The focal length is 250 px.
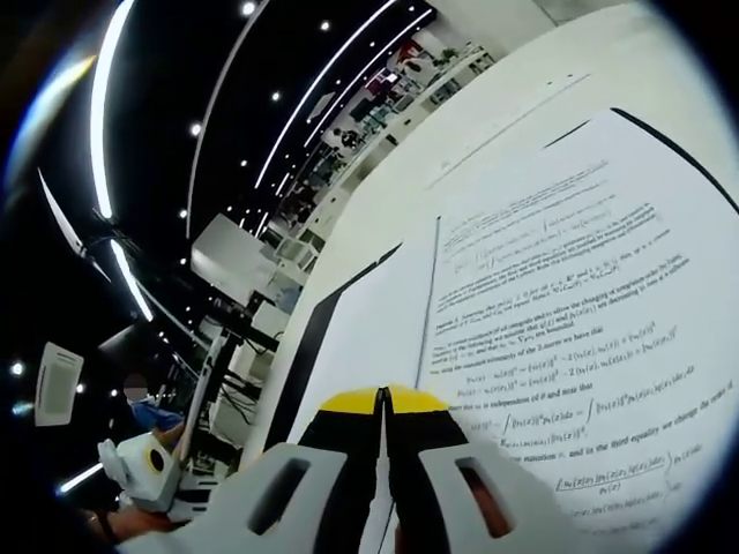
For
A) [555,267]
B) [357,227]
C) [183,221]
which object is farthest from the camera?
[183,221]

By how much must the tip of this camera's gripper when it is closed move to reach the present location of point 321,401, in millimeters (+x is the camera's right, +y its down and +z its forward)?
(-58, 50, 81)

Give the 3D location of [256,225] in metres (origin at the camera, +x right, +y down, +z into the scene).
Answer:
(-2.772, -1.296, 4.962)

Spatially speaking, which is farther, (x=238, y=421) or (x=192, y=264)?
(x=192, y=264)

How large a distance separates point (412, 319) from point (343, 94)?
20.677 ft

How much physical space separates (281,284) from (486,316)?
4.14 metres

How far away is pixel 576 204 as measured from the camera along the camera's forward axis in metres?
0.09

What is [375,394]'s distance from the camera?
0.318 feet

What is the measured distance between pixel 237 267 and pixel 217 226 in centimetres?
106.9

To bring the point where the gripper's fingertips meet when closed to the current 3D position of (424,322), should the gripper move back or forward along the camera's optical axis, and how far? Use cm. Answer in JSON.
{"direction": "forward", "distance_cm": 2.5}

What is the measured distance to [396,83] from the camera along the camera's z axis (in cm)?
348.6

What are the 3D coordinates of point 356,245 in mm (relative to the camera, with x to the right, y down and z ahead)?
(-40, -66, 425)

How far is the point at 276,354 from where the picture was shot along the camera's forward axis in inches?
19.62

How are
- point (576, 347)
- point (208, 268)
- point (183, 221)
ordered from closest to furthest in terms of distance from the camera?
point (576, 347)
point (183, 221)
point (208, 268)

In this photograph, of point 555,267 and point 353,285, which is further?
point 353,285

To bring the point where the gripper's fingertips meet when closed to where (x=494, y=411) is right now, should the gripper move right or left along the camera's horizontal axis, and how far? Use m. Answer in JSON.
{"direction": "right", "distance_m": 0.042}

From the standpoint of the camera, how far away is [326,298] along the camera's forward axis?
1.295 ft

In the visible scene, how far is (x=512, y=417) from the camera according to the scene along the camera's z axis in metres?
0.07

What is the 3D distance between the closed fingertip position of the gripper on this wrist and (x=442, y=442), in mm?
66

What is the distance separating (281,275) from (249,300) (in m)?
0.91

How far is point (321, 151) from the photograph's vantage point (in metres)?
4.83

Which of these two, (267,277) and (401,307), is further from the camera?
(267,277)

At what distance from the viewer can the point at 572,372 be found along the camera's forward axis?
61 millimetres

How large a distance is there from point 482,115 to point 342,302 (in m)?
0.36

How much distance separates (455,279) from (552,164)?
107 millimetres

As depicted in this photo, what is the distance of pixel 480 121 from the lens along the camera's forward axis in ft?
0.94

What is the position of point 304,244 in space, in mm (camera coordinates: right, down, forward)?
(-960, -496, 3018)
